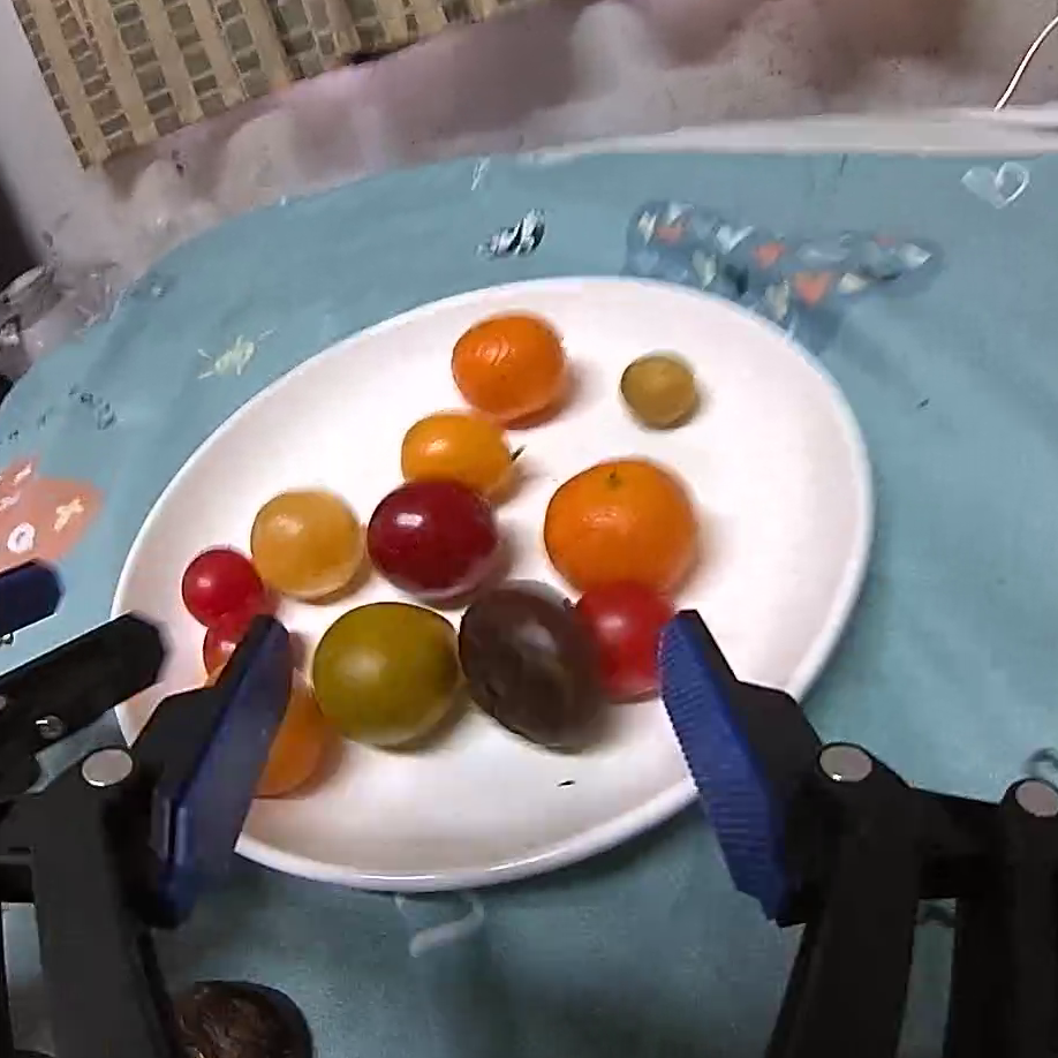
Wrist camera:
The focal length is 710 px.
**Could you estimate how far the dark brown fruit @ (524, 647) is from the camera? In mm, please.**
about 160 mm

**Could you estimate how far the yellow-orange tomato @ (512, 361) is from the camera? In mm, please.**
about 268 mm

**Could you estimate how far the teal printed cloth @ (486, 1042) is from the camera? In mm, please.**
about 119 mm

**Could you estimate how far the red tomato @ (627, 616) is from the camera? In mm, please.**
about 169 mm

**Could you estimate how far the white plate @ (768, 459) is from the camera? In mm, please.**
about 216 mm

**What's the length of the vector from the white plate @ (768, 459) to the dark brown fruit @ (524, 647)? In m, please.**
about 0.108 m

